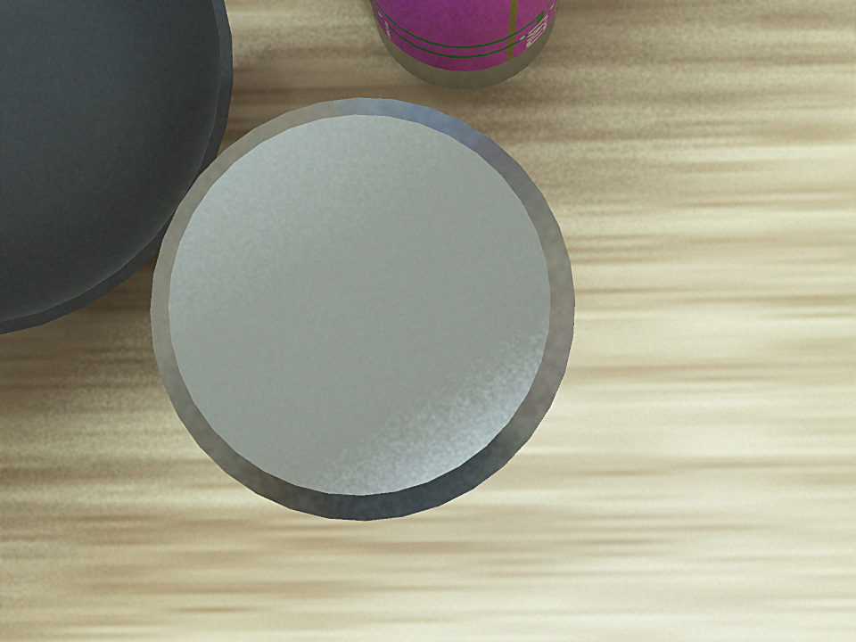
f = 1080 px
Q1. Has the surface at x=388, y=45 got more than 5in of space between it and the camera? Answer yes or no.
A1. Yes.

Q2. what is distance of the can at x=362, y=308 to the camera
Measure in inches. Just the number.
A2. 6.4

Q3. Please tell me the depth of the surface at x=567, y=236 as seen from the camera. Measure in inches. Just the number.
A3. 11.2

